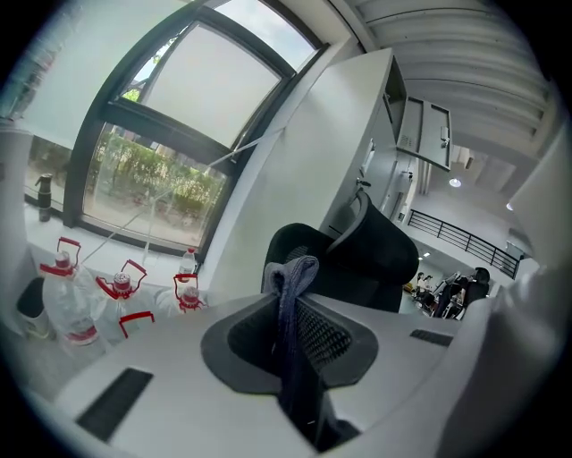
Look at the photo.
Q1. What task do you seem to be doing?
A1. Handling a dark bluish-grey cloth

Q2. Using depth, how far is the surface at (176, 285) from the cloth at pixel (291, 273)? (in m) No need to be exact.
A2. 0.62 m.

Q3. Judge whether the cloth at pixel (291, 273) lies more than 0.17 m away from the camera. True or false?
A3. False.

Q4. What's the z-distance of the surface at (313, 223) from the camera? (in m) No need to be exact.
A4. 0.31 m.

Q5. i need the depth for the surface at (313, 250)
(in m) No need to be exact.
A5. 0.25 m.

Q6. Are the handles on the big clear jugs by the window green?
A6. No, they're red.

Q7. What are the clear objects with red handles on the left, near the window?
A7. Large plastic water bottles

